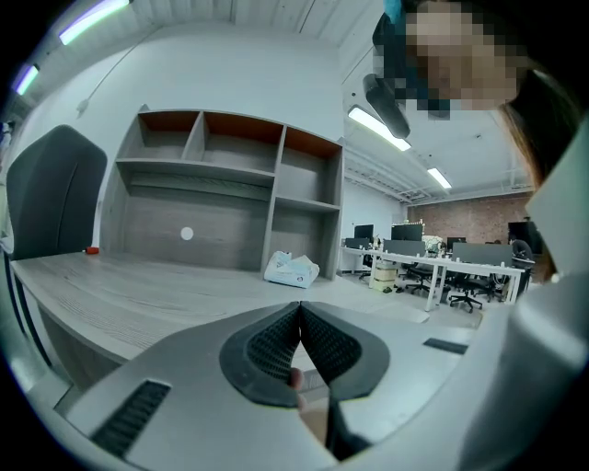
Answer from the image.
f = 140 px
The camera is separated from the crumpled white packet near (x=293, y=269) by 40.9 centimetres.
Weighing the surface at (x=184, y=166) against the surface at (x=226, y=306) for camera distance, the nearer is the surface at (x=226, y=306).
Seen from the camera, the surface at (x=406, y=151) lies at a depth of 212.7 centimetres.
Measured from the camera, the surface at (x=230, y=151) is 48.6 centimetres away.
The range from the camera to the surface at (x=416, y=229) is 187.1 centimetres.
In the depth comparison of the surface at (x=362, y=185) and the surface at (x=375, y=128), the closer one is the surface at (x=375, y=128).
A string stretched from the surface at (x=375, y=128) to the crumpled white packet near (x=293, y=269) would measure 217.4 centimetres.
